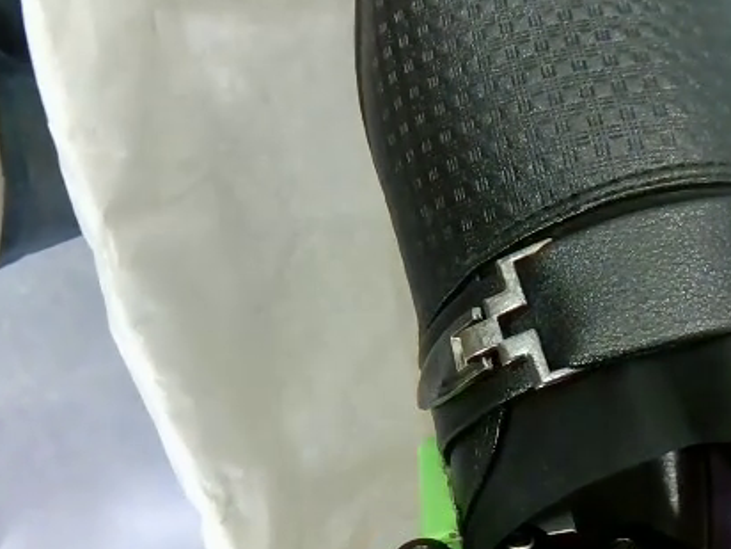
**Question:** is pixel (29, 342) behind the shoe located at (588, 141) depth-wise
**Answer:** yes

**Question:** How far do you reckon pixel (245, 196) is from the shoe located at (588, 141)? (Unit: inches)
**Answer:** 5.6

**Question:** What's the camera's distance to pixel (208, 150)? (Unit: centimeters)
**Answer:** 20.4

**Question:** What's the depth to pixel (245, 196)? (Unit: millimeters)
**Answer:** 220

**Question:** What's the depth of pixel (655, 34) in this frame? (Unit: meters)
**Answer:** 0.102

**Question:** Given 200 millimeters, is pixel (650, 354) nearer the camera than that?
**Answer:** yes

